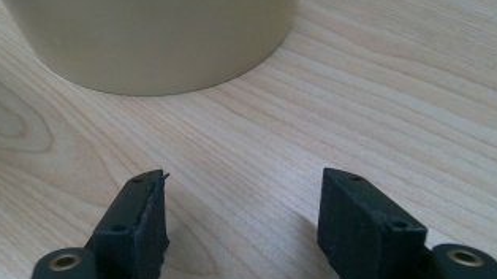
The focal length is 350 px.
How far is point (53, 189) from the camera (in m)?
0.12
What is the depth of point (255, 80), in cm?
14.5
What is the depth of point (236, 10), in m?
0.12
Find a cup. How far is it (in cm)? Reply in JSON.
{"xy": [152, 38], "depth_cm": 11.7}
